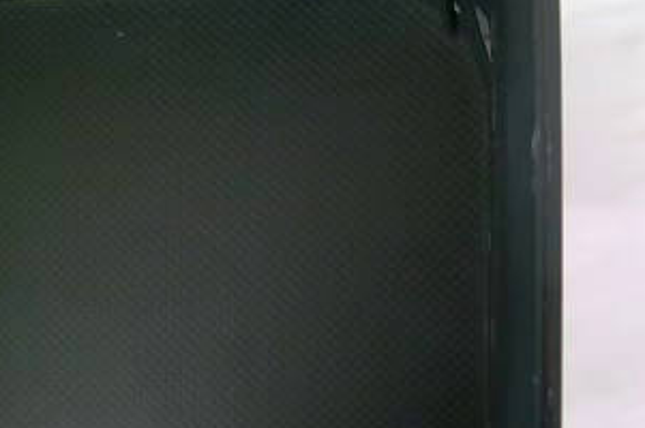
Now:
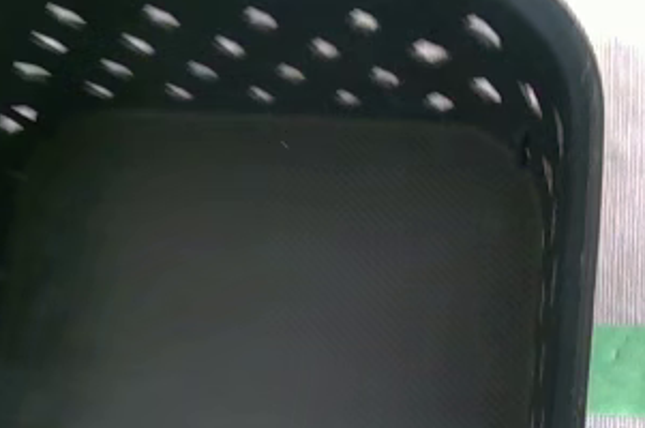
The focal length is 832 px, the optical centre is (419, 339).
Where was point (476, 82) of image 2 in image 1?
moved
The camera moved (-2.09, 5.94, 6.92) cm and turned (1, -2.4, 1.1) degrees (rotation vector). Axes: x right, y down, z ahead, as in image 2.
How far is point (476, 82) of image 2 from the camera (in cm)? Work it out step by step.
Same point in image 1: it moved, so can't triangulate
Estimated depth ≈ 15.7 cm
